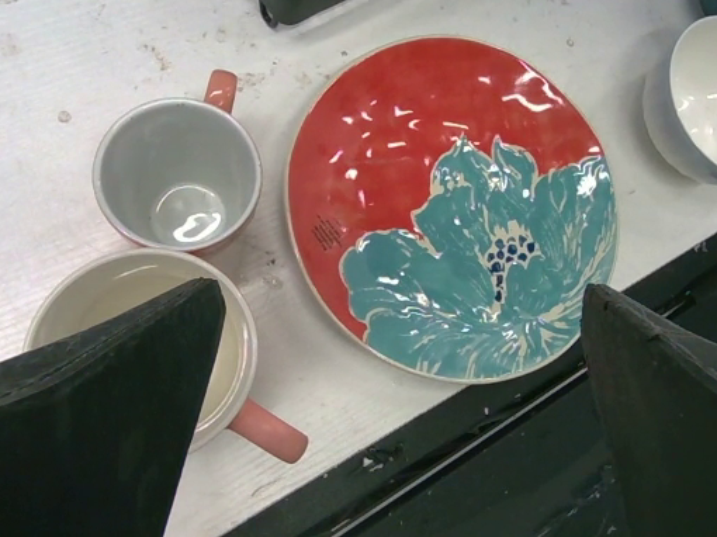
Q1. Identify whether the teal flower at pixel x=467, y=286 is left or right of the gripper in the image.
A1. right

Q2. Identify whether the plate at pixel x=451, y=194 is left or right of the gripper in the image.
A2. right

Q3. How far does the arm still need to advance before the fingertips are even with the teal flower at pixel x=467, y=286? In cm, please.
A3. 12.6

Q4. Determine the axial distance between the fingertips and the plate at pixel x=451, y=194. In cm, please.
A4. 17.6

